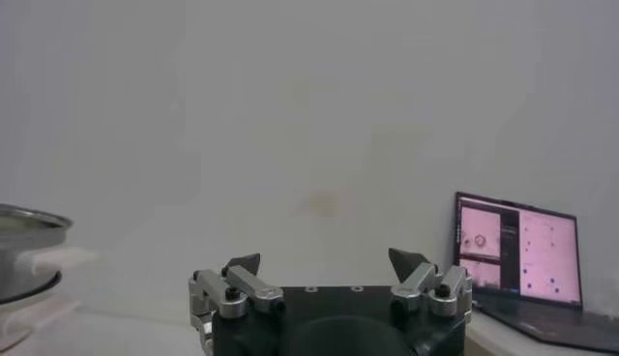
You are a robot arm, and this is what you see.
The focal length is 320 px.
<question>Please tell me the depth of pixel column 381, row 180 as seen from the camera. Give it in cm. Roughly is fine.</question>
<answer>80 centimeters.</answer>
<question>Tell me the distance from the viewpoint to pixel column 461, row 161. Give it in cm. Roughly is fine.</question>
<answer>84 centimeters.</answer>
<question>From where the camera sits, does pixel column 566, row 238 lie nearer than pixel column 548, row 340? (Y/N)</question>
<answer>N.</answer>
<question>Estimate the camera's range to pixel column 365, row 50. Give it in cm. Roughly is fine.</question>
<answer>82 centimeters.</answer>
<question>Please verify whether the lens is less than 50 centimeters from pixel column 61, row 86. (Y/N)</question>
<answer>N.</answer>
